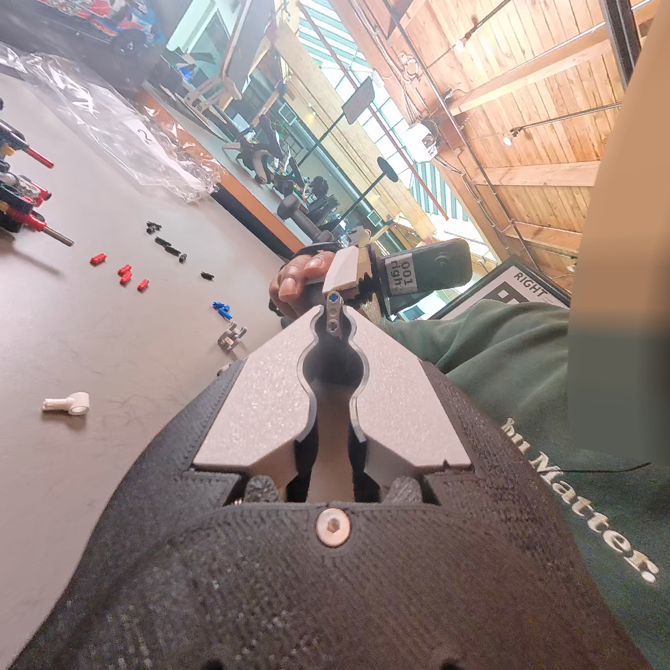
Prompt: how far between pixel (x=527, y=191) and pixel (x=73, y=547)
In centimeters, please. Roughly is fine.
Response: Pixel (x=527, y=191) and pixel (x=73, y=547) are 553cm apart.

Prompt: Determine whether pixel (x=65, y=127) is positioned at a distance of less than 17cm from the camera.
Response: No.

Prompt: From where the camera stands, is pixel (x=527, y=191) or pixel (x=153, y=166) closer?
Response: Between pixel (x=153, y=166) and pixel (x=527, y=191), the nearer to the camera turns out to be pixel (x=153, y=166).

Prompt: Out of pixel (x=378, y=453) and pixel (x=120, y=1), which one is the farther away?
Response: Of the pair pixel (x=378, y=453) and pixel (x=120, y=1), the one farther out is pixel (x=120, y=1).

